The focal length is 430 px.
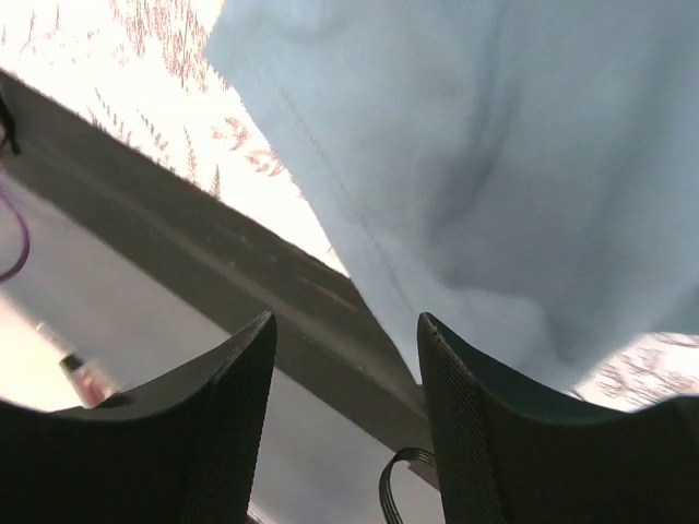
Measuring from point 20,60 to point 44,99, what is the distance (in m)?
0.024

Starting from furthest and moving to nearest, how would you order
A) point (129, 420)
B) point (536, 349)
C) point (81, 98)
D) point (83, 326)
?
point (83, 326) → point (81, 98) → point (536, 349) → point (129, 420)

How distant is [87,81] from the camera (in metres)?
0.243

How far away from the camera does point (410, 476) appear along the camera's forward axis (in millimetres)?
285

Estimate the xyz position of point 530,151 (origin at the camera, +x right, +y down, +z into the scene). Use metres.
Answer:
(0.055, -0.036, 0.131)

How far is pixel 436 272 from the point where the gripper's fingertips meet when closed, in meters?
0.050

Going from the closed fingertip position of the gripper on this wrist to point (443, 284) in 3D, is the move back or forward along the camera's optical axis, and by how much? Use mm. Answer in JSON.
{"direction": "forward", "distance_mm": 30}

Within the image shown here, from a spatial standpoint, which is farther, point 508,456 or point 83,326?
point 83,326

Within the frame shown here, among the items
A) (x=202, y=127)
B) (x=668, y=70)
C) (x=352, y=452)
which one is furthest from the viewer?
(x=352, y=452)

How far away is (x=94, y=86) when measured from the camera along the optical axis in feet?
0.795

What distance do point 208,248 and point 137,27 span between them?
0.407ft

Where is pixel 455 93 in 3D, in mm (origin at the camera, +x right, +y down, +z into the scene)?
(33, -54, 134)

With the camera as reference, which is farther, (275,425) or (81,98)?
(275,425)

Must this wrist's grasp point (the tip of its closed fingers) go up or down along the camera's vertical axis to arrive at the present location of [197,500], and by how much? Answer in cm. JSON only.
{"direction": "down", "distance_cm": 2.2}

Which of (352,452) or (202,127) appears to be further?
(352,452)

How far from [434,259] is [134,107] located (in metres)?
0.182

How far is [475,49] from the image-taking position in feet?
0.406

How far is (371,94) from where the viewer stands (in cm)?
15.0

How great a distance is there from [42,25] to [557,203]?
28.4 centimetres

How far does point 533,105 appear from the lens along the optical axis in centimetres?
12.3

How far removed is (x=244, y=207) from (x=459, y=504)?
17.7 centimetres

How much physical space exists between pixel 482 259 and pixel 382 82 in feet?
0.240

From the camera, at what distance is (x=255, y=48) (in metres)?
0.167

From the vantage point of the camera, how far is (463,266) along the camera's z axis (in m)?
0.168

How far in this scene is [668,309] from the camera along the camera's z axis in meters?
0.134

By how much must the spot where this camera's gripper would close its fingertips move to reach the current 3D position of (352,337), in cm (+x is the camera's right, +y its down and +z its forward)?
(0.3, 2.0, 8.8)

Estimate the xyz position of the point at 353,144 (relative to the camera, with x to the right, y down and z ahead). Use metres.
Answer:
(0.001, -0.047, 0.166)
